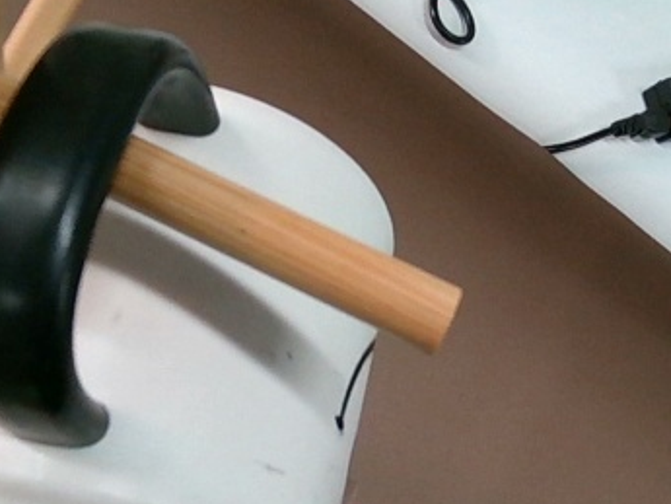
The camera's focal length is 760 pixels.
How far is the cup near (x=170, y=403) to the spot at pixel (x=487, y=335) in centimetres? No need to be exact. Write numbers in words. -> Thirty-eight centimetres.
I'm trying to tell which is farther from the camera, the cup near (x=170, y=403) or the spot at pixel (x=45, y=244). -> The cup near (x=170, y=403).
Find the distance between the wooden peg near (x=247, y=228) and the camera. Answer in centimetres. No need to be exact. Write numbers in words. -> Ten centimetres.
Estimate the real-world distance between the wooden peg near (x=247, y=228) and the spot at pixel (x=253, y=288). Answer in centimetres. No need to be exact. Write numbers in words. -> Four centimetres.
